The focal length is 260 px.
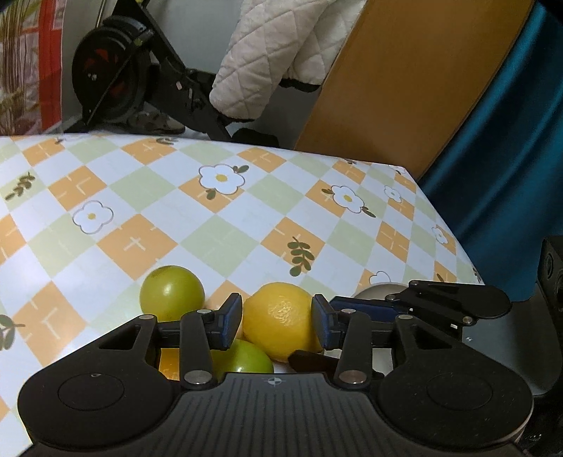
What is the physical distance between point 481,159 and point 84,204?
2.359 ft

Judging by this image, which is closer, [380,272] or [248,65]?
[380,272]

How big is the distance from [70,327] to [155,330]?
12.4 centimetres

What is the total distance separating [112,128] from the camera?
965mm

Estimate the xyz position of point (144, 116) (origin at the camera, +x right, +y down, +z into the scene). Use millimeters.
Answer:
(-610, -567, 1017)

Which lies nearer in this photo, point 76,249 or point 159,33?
point 76,249

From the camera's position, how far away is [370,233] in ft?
1.102

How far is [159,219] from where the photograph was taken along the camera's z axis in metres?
0.237

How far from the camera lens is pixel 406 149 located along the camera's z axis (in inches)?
20.84

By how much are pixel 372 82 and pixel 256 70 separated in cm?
28.4

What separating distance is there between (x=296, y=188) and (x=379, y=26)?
1.238ft

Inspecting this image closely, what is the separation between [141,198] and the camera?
0.799 feet

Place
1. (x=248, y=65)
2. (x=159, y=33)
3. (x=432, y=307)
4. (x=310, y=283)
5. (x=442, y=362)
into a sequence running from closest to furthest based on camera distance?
(x=442, y=362), (x=432, y=307), (x=310, y=283), (x=248, y=65), (x=159, y=33)

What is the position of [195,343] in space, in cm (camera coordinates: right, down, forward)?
(-2.6, 3.5, 7.9)

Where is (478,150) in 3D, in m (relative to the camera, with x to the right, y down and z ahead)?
(0.462, -0.201, 0.443)

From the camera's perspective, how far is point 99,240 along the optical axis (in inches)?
7.79

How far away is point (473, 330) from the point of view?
122 mm

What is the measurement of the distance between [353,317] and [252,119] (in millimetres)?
712

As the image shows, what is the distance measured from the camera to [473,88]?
374 mm

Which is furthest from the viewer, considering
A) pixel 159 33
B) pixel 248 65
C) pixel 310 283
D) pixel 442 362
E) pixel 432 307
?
pixel 159 33

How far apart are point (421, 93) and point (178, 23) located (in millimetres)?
1067

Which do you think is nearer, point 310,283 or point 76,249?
point 76,249

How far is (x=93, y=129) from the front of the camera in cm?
93.2
